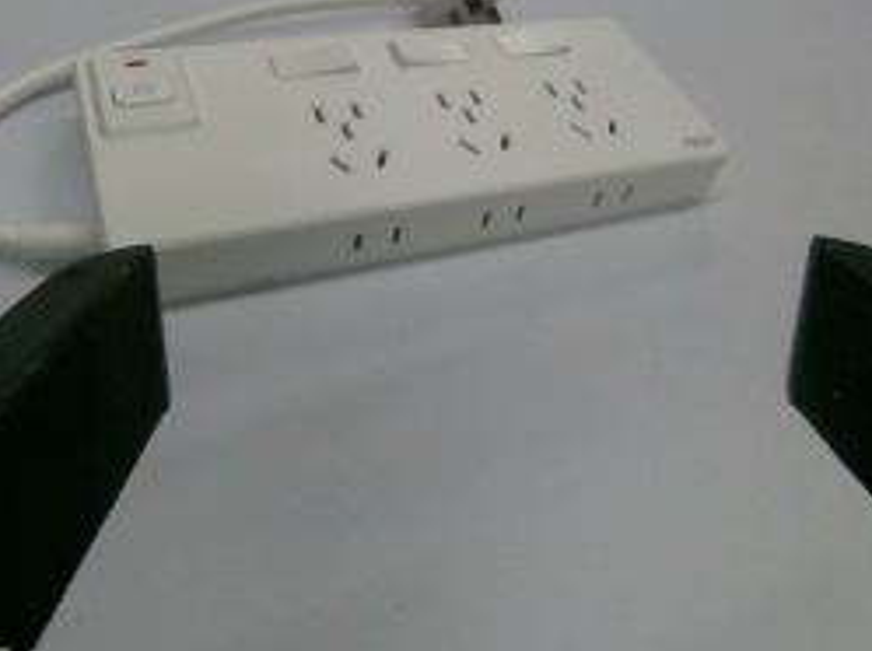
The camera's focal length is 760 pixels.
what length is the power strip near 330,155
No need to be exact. 8 in
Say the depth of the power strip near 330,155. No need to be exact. 9 in
